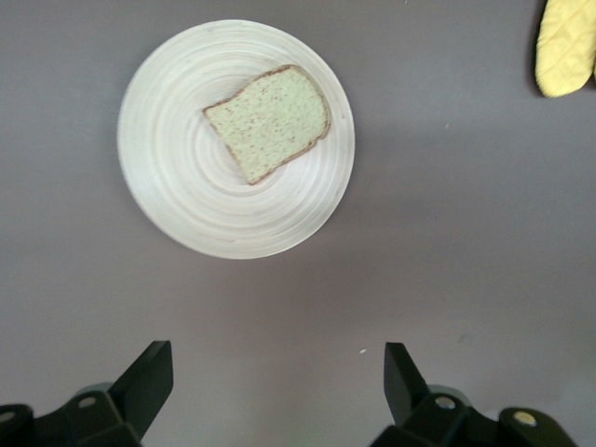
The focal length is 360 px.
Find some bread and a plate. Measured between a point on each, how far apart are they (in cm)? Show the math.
Bread: at (277, 115), depth ~ 46.3 cm
Plate: at (184, 181), depth ~ 48.9 cm
Offset across the image ~ 15.1 cm
Depth offset = 48.9 - 46.3 = 2.6 cm
Total distance = sqrt(offset across the image**2 + depth offset**2) = sqrt(15.1**2 + 2.6**2) = 15.3 cm
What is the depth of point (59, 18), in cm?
43.0
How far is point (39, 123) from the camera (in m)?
0.457
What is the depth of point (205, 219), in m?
0.502
